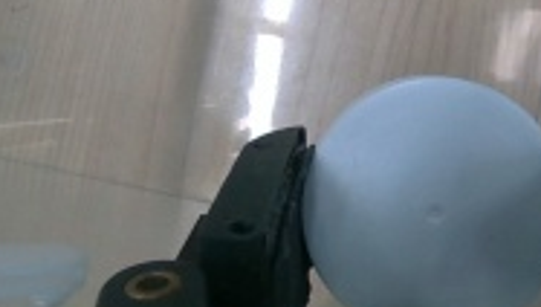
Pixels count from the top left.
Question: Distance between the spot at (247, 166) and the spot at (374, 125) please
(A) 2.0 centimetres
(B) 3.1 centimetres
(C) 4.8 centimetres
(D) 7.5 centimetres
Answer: (A)

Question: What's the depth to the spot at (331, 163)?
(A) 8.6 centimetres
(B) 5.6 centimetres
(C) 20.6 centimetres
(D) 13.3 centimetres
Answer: (A)

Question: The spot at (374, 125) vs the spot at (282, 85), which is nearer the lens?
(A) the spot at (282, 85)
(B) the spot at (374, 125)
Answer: (B)

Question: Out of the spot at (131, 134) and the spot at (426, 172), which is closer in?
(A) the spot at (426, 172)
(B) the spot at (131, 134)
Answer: (A)

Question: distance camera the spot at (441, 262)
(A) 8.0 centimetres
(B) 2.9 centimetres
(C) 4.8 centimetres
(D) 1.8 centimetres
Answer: (A)

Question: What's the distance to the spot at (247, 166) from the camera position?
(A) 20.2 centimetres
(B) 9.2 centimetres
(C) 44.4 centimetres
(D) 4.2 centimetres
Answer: (B)

